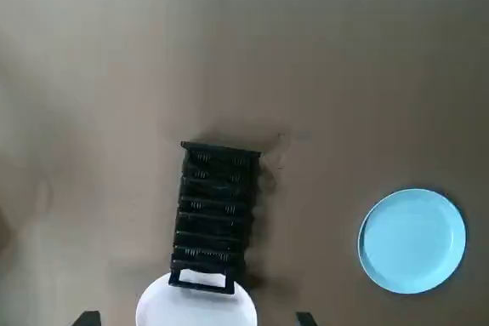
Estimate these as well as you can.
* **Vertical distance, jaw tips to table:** 423 mm.
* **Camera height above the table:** 571 mm.
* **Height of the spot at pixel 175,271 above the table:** 50 mm.
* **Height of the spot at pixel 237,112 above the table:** 0 mm.
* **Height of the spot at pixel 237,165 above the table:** 20 mm.
